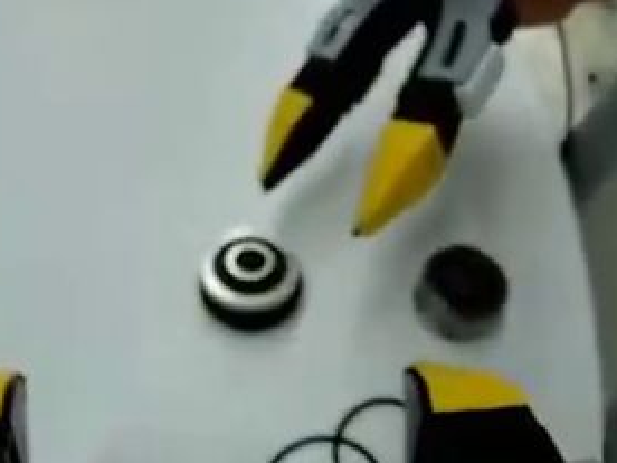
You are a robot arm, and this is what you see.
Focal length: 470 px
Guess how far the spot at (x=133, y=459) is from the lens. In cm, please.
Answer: 14.9
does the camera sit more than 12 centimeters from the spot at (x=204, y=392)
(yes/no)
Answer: yes
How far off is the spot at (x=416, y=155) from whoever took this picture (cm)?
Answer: 17.9
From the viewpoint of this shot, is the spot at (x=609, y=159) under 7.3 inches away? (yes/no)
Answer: no
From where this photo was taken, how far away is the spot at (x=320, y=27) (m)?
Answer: 0.229
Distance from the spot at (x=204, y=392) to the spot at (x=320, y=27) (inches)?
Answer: 7.1
